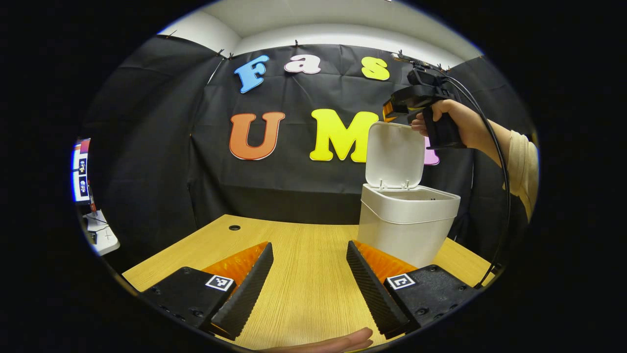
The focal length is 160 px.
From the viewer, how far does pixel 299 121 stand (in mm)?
701

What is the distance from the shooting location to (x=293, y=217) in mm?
718

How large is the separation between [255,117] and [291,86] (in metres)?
0.274

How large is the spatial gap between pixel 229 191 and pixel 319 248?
53.7 cm

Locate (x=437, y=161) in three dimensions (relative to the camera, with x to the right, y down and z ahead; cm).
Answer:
(68.9, -12.8, 65.1)

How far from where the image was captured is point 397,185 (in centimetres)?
39.0

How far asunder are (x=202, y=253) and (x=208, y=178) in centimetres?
50.8

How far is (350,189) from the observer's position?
718mm

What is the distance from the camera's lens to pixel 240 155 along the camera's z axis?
709mm

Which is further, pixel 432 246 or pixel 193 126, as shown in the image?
pixel 193 126

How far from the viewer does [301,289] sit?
29.2cm

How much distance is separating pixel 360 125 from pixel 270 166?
495mm

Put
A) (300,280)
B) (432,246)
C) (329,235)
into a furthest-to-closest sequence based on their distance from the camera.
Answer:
(329,235)
(300,280)
(432,246)

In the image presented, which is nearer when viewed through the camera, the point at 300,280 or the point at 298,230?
the point at 300,280

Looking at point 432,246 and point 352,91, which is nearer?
point 432,246

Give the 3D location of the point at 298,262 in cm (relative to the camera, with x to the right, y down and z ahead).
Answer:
(-4.0, 27.2, 41.0)

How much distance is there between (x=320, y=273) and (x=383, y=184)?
12.86 inches

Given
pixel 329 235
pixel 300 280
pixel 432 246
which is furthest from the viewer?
pixel 329 235

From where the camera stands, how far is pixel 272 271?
1.151ft

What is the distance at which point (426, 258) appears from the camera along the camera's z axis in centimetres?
23.2

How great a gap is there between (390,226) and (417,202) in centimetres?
6.4

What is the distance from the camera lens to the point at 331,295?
274 mm

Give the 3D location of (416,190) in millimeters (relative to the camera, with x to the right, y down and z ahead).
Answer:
(297, 30, 372)
